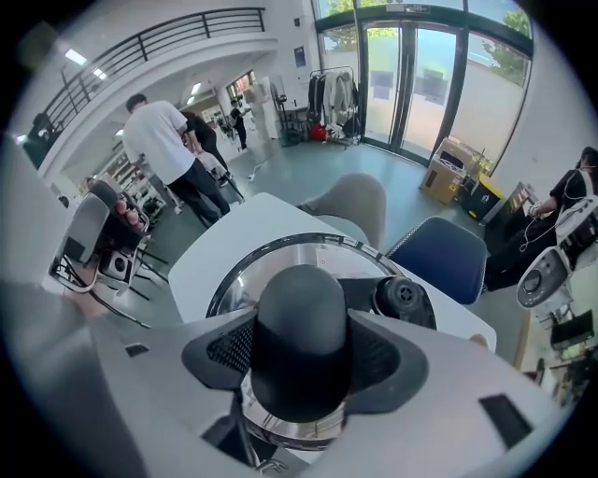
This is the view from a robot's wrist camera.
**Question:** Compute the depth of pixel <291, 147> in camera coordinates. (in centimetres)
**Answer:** 336.4 centimetres

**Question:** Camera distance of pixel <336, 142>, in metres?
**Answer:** 3.154 metres

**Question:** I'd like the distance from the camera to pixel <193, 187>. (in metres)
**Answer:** 1.312 metres

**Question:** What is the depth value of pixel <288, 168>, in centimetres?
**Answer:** 266.0 centimetres

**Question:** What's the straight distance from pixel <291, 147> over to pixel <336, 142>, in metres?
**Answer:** 1.180 metres

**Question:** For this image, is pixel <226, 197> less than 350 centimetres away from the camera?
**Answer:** yep

